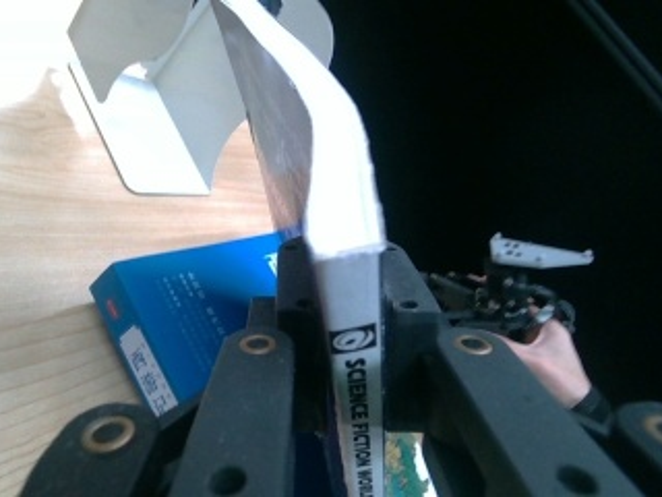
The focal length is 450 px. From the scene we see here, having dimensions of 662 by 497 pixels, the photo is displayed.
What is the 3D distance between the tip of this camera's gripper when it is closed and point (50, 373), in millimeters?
185

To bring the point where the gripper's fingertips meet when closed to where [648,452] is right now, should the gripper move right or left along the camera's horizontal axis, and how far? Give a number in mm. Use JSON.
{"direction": "right", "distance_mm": 37}

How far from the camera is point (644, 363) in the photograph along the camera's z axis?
3.583 feet

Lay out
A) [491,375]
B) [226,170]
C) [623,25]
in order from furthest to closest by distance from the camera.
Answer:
[623,25] → [226,170] → [491,375]

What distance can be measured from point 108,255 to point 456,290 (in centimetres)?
32.2

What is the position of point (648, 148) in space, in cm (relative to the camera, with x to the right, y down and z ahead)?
(69.1, -22.0, 104.1)

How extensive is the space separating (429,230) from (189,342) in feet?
3.69

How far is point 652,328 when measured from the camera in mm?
1077

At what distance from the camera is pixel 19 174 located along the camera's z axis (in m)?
0.26

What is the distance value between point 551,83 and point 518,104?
8.1 centimetres

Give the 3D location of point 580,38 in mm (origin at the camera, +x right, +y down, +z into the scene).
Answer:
(570, -483, 1081)

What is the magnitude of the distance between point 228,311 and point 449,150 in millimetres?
1102

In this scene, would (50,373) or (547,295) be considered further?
(547,295)

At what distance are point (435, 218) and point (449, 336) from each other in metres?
1.25

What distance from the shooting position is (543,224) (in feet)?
3.81

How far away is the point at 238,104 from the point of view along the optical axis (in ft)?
1.22

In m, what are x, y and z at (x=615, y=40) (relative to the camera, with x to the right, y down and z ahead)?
(0.625, -0.460, 1.045)

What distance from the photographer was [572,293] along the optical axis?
1.14 meters

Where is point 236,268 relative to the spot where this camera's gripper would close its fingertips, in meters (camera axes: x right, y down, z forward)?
(-0.063, 0.006, 0.186)

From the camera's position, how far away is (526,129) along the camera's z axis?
1160 mm

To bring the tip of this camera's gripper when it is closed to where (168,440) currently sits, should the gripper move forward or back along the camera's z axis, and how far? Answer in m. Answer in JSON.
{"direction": "back", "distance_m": 0.054}

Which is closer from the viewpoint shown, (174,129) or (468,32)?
(174,129)

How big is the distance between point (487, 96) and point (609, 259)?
496 mm

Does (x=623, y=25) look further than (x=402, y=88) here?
No

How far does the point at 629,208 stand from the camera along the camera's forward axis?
1.07m

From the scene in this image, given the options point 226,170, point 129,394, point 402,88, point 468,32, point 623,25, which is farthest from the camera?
point 402,88

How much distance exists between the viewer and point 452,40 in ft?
4.05
